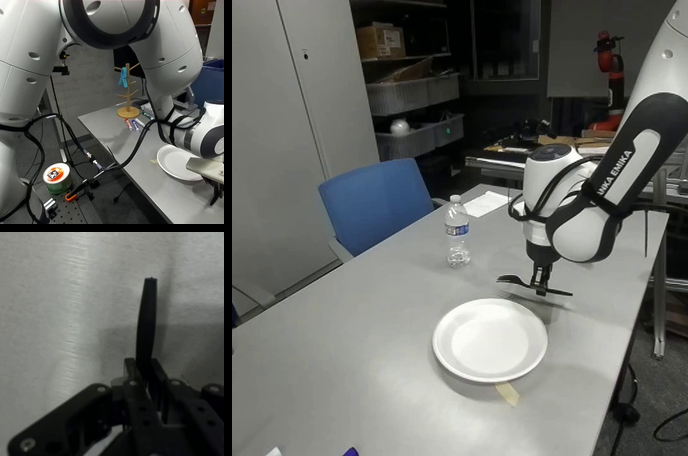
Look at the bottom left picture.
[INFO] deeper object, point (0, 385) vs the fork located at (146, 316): point (0, 385)
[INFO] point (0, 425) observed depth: 25.7 centimetres
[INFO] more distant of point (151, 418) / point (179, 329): point (179, 329)
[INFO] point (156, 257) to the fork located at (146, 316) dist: 5.7 centimetres
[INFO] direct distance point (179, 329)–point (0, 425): 22.2 centimetres
